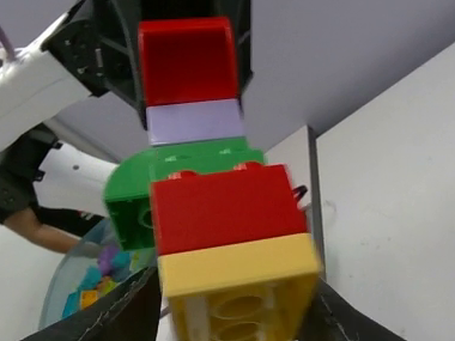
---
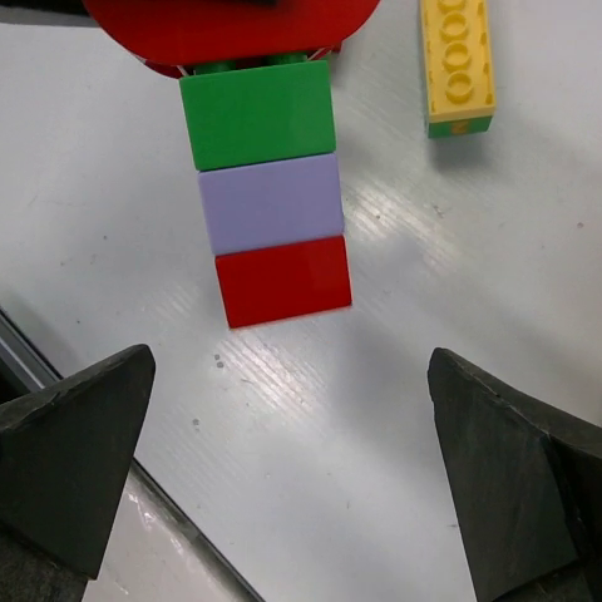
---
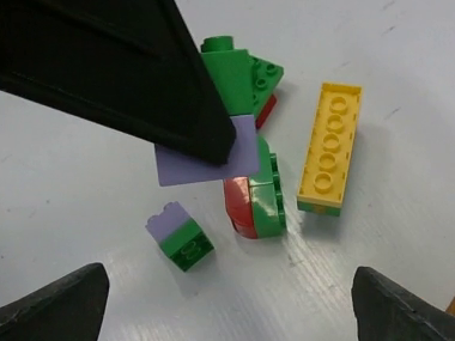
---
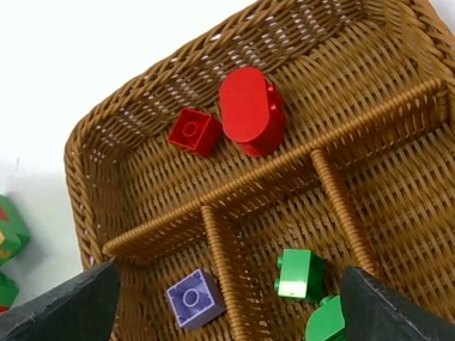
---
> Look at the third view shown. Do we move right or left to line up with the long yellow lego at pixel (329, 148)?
Going by the photo, right.
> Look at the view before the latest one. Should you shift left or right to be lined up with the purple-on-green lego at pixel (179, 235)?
Should be left.
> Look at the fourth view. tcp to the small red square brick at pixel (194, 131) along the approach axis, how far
I'd say 22.1 centimetres.
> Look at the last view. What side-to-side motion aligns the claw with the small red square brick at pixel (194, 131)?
Something like 3.7 centimetres to the left.
